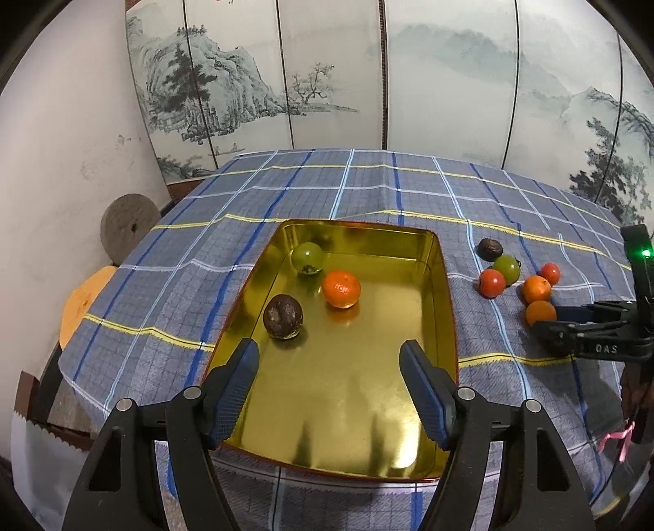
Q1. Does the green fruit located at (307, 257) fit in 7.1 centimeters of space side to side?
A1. Yep.

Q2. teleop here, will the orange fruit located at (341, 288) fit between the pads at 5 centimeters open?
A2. Yep.

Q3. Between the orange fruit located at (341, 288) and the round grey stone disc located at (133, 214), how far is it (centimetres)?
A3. approx 158.0 centimeters

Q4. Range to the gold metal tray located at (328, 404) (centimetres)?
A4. About 18.6 centimeters from the camera.

